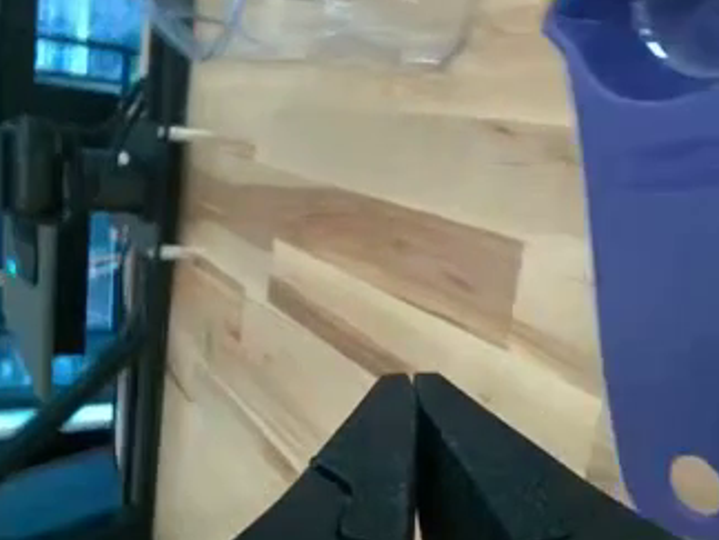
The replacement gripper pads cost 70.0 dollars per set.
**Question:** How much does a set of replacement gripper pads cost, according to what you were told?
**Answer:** 70.0 dollars

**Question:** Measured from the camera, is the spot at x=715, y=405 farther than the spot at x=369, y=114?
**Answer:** no

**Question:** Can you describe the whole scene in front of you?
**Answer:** I'm looking down at a light wooden surface made of joined boards, with a blue-purple plastic item along the right side and some clear plastic at the top. My dark gripper fingers reach in from the bottom. On the left, past the edge of the surface, there is dark equipment with a cable and some bluish light behind it.

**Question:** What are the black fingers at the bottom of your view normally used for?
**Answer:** Gripping and picking up objects

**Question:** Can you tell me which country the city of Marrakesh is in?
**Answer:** Marrakesh is in Morocco.

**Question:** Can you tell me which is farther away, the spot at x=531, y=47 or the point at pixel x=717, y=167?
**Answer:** the spot at x=531, y=47

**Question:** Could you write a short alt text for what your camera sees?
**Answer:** A robot's black gripper over a wooden tabletop, with a blue-purple plastic item to the right.

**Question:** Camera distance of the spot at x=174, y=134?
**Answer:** 64 centimeters

